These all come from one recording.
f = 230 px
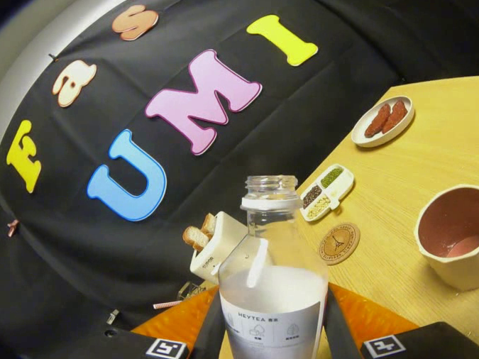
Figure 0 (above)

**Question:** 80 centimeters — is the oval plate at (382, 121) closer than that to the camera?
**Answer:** Yep

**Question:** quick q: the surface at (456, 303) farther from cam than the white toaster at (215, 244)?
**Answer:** Nope

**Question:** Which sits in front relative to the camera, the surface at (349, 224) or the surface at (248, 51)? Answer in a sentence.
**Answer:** It's the surface at (349, 224).

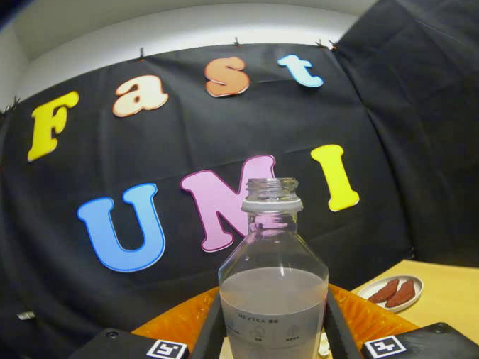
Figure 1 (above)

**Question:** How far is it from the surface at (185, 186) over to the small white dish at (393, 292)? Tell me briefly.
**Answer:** Around 74.5 centimeters.

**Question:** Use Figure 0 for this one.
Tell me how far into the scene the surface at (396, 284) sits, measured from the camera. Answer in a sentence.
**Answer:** It's roughly 21.2 centimeters from the lens.

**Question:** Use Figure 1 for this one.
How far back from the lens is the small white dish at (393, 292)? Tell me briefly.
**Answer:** 46.9 centimeters, roughly.

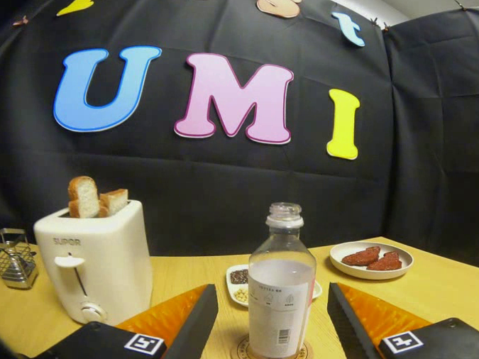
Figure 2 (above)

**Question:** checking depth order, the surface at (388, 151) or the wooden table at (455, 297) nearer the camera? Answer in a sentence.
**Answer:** That would be the wooden table at (455, 297).

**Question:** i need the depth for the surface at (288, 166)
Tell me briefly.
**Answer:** Maybe 69.6 centimeters.

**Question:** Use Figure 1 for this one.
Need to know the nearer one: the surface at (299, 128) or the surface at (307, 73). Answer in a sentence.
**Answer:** The surface at (299, 128) is closer.

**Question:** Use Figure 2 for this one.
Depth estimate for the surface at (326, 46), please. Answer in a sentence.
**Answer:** Its depth is about 76.4 centimeters.

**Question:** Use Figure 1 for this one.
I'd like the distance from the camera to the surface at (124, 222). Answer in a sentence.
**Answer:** It's roughly 67.9 centimeters from the lens.

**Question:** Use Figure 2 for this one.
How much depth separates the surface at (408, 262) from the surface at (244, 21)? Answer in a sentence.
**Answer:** That's about 25.0 centimeters.

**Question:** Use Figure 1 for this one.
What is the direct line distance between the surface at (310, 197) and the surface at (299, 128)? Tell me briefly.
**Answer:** Just about 33.7 centimeters.

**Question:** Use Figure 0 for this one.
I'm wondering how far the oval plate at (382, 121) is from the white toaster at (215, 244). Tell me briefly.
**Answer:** approx 57.1 centimeters

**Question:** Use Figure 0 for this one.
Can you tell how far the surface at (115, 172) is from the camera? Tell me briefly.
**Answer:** Looks like 77.6 centimeters.

